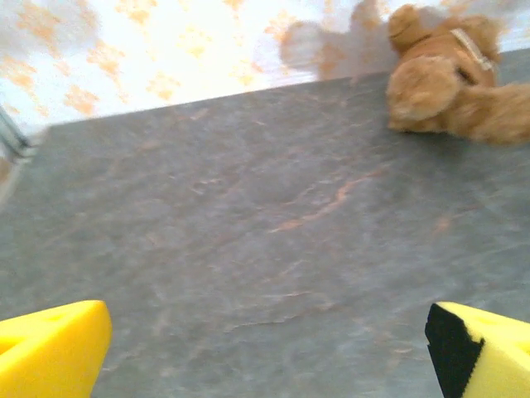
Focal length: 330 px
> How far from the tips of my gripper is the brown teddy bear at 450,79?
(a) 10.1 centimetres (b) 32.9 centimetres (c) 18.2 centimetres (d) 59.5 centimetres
b
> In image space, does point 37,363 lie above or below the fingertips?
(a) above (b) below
b
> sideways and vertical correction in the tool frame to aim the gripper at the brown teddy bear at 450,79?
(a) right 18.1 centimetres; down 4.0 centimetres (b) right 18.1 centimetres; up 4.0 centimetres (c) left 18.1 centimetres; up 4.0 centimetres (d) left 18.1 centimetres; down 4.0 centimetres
b
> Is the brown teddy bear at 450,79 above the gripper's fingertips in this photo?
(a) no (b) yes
b
